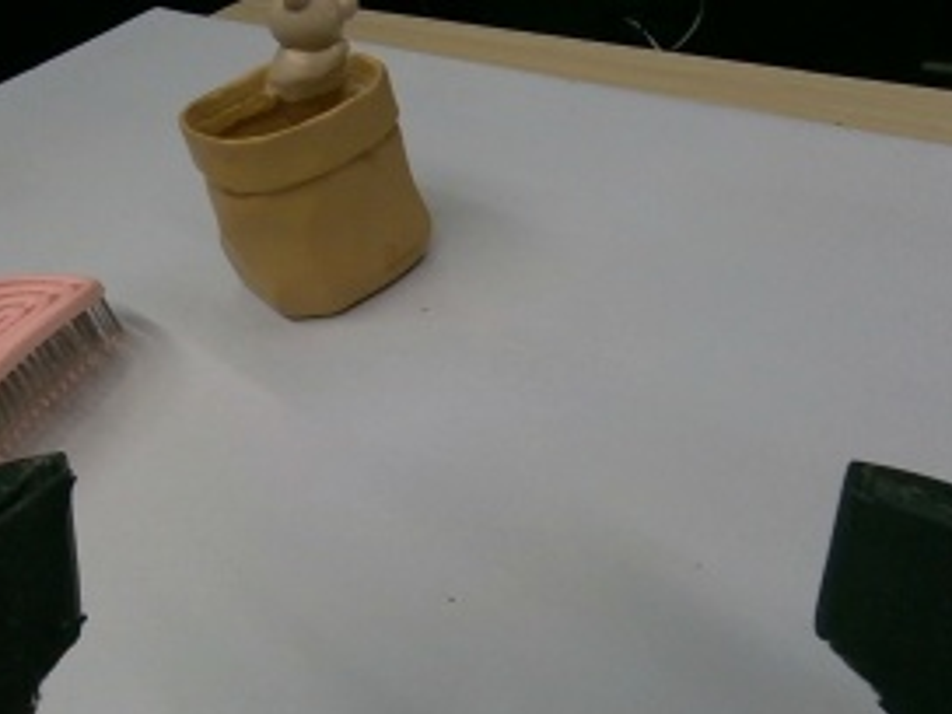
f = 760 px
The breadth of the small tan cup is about 7.4 centimeters.
